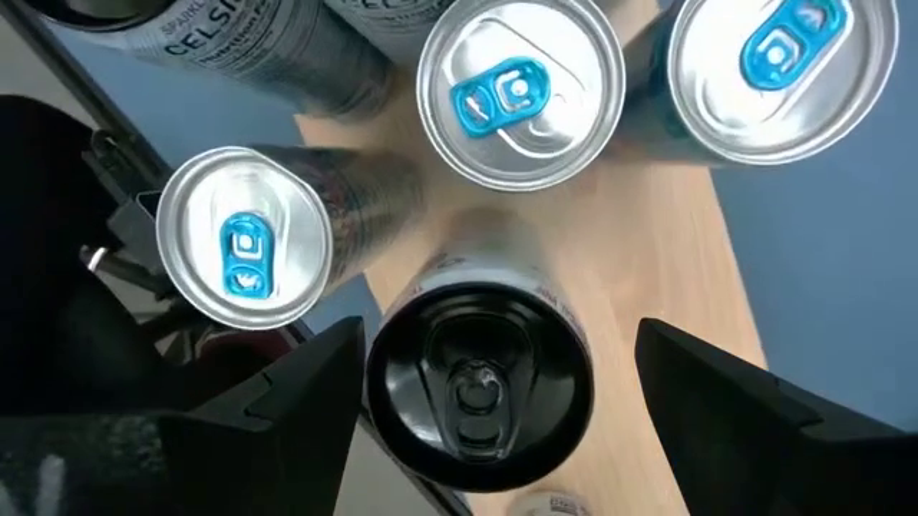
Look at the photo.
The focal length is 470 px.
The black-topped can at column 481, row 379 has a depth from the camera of 12 cm.
